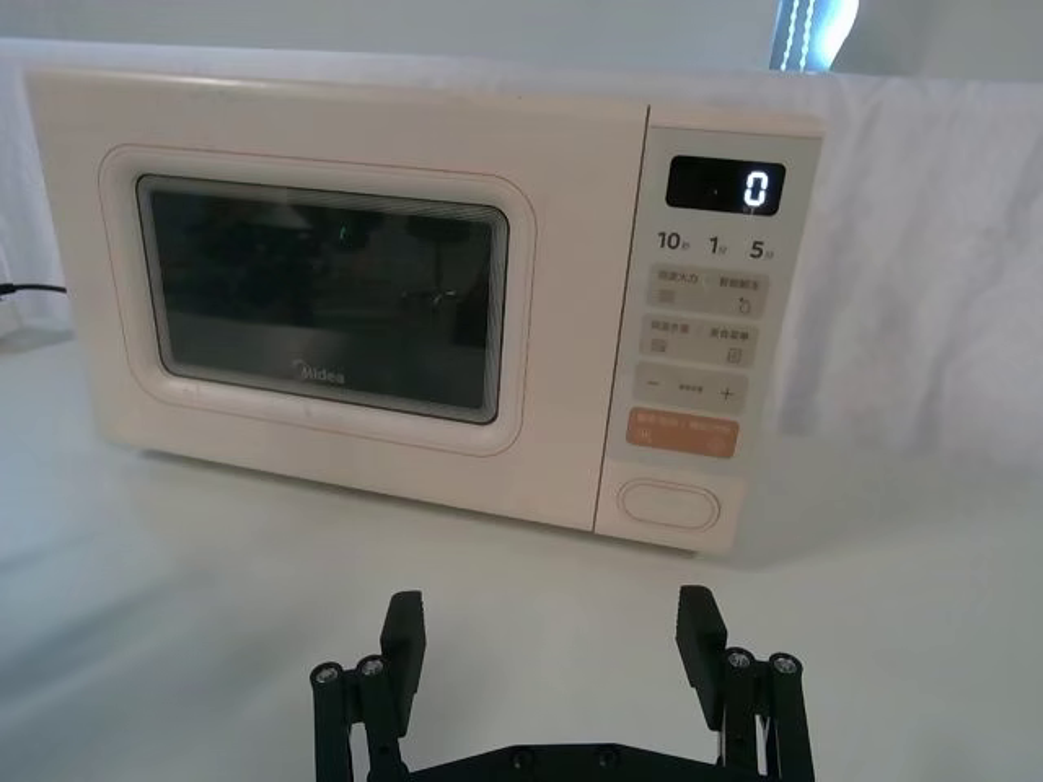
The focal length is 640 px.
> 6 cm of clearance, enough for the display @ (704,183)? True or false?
True.
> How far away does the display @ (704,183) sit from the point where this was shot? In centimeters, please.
Approx. 30.0 cm.
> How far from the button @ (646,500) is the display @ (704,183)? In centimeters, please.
Approx. 17.4 cm.
